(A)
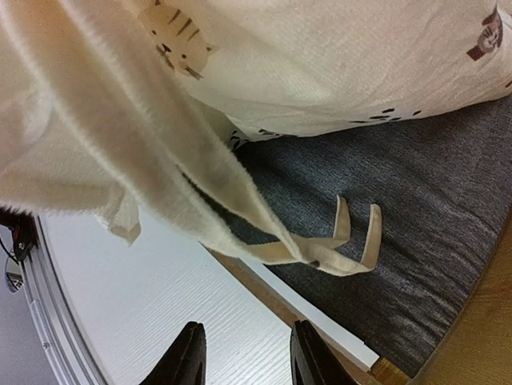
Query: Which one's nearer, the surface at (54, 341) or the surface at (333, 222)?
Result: The surface at (333, 222) is closer to the camera.
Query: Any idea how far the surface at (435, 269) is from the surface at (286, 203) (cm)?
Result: Roughly 14.3 cm.
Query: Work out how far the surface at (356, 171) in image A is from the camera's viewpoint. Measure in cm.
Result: Close to 23.4 cm.
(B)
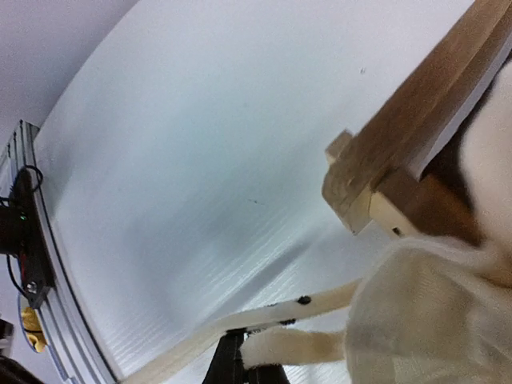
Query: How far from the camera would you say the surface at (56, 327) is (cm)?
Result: I'd estimate 23.2 cm.
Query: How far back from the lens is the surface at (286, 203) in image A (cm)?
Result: Somewhere near 24.5 cm.
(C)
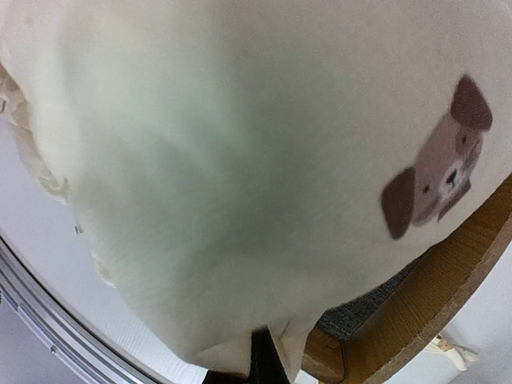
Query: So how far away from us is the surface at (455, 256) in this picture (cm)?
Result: About 9.6 cm.
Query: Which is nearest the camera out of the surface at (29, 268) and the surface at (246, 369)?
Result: That would be the surface at (246, 369).
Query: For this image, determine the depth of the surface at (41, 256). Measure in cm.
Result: It's roughly 27.2 cm from the lens.
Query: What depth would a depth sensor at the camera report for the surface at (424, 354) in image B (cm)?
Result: I'd estimate 9.8 cm.
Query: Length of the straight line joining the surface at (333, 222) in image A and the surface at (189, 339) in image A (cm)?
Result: It's about 17.1 cm.
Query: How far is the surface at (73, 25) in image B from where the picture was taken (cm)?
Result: 30.3 cm from the camera.
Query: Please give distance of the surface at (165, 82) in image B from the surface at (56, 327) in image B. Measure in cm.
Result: Best guess: 29.3 cm.
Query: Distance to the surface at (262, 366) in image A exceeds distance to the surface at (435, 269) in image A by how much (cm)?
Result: Depth difference is 7.3 cm.
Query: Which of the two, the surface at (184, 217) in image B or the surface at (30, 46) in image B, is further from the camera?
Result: That's the surface at (30, 46) in image B.
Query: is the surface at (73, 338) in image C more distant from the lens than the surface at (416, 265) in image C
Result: Yes
